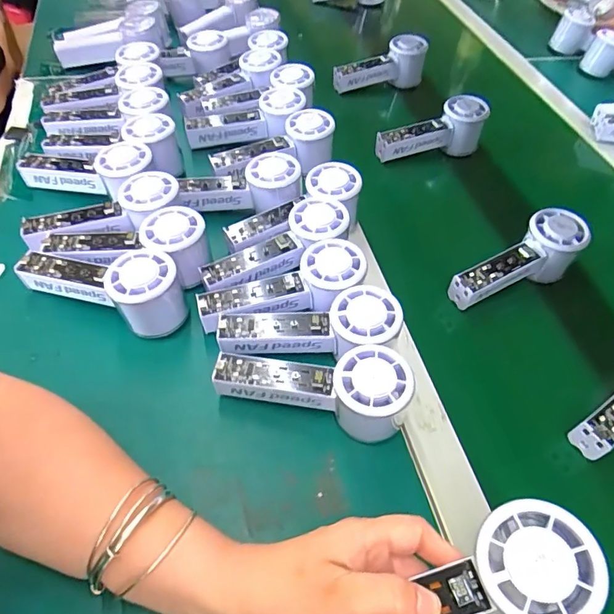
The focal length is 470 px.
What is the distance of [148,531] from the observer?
27.1 centimetres

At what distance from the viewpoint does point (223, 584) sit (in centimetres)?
25.2

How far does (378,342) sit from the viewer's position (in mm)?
365

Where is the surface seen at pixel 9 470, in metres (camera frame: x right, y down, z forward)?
(-0.174, 0.096, 0.274)

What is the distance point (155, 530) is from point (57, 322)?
231 millimetres

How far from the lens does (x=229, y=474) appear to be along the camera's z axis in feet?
1.17

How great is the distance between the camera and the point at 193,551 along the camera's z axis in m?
0.27

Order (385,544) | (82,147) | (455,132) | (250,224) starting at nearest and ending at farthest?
1. (385,544)
2. (250,224)
3. (82,147)
4. (455,132)

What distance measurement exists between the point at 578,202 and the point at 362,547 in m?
1.18

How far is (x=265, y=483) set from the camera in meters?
0.35

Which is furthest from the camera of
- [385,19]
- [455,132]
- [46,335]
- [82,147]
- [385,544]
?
[385,19]

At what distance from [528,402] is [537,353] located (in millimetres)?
53

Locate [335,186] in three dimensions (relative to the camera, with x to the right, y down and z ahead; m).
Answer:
(0.029, -0.124, 0.482)

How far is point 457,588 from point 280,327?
22.1 cm

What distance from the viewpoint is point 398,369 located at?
0.35 metres

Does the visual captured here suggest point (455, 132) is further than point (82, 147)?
Yes

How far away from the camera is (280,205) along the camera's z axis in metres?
0.49

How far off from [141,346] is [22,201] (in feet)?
0.80

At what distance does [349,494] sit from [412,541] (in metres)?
0.08

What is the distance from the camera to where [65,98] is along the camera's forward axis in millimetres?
586

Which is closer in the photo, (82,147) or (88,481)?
(88,481)

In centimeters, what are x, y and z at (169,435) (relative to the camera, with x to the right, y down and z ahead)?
(-11.1, 10.3, 37.7)

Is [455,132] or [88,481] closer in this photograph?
[88,481]
